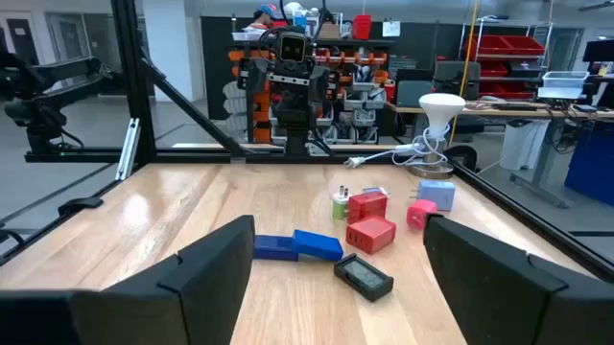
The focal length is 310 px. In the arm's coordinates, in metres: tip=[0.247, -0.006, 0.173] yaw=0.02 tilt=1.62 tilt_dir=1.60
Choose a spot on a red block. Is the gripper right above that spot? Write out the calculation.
Red block: pixel (369, 234)
Spot straight below the gripper: below the image
Gap right in the image ≈ 0.071 m
Gap up in the image ≈ 0.266 m
Image right, in the arm's axes = (cos(yaw), sin(yaw)) = (cos(0.02), sin(0.02)) = (1.000, 0.020)
Image up, in the arm's axes = (-sin(yaw), cos(yaw)) = (-0.020, 1.000)
Move = gap right * image right + gap up * image up = 0.071 * (1.000, 0.020) + 0.266 * (-0.020, 1.000) = (0.066, 0.267) m
Goal = tip + move = (0.247, -0.006) + (0.066, 0.267) = (0.313, 0.261) m
Distance to move = sqrt(0.066^2 + 0.267^2) = 0.275 m
Lined up (within 0.02 m)? 0.275 >= 0.02, so no
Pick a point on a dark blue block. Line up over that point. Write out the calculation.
Dark blue block: pixel (314, 244)
Spot straight below the gripper: below the image
Gap right in the image ≈ -0.001 m
Gap up in the image ≈ 0.240 m
Image right, in the arm's axes = (cos(yaw), sin(yaw)) = (cos(0.02), sin(0.02)) = (1.000, 0.020)
Image up, in the arm's axes = (-sin(yaw), cos(yaw)) = (-0.020, 1.000)
Move = gap right * image right + gap up * image up = -0.001 * (1.000, 0.020) + 0.240 * (-0.020, 1.000) = (-0.006, 0.240) m
Goal = tip + move = (0.247, -0.006) + (-0.006, 0.240) = (0.241, 0.234) m
Distance to move = sqrt((-0.006)^2 + 0.240^2) = 0.240 m
Lined up to begin with (within 0.02 m)? 0.240 >= 0.02, so no
